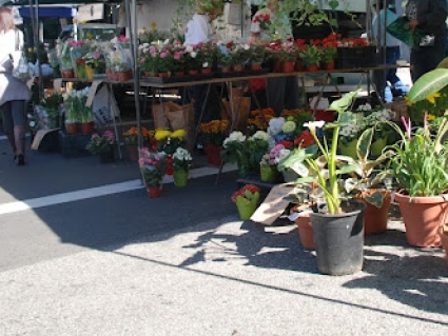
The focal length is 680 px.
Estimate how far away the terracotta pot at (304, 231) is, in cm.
444.1
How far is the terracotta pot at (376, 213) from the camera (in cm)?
466.8
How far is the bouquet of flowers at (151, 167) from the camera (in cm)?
619.9
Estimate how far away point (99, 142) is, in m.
7.969
